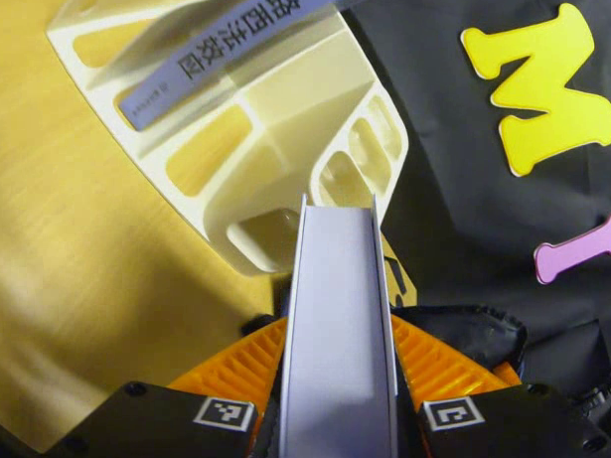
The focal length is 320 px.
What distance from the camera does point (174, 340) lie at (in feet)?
0.789

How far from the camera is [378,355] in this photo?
0.102 m

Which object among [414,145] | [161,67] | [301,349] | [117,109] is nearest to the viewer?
[301,349]

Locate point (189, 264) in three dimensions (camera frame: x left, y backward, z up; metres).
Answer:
(0.109, -0.281, -0.040)

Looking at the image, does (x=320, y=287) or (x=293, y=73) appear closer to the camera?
(x=320, y=287)

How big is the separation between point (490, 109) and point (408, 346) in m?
0.564

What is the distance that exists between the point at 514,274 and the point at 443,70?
23.59 inches

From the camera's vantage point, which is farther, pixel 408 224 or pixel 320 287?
pixel 408 224

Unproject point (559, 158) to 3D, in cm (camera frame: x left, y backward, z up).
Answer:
(-52.9, -48.3, 15.0)

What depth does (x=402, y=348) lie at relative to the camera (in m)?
0.110

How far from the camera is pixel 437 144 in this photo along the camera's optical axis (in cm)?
55.1

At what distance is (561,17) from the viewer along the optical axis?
29.4 cm

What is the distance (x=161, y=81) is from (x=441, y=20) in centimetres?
48.0

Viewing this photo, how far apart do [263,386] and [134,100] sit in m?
0.262

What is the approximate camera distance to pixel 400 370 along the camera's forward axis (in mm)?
95

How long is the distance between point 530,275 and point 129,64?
913 millimetres

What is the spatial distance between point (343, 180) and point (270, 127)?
0.521ft

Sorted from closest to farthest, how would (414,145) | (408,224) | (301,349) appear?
(301,349) → (414,145) → (408,224)

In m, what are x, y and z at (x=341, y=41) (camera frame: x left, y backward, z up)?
(-0.036, -0.304, 0.247)

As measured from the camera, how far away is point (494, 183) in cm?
57.1

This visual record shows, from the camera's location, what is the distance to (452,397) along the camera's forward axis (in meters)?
0.069

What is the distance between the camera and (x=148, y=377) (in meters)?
0.206

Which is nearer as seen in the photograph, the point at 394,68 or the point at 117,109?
the point at 117,109
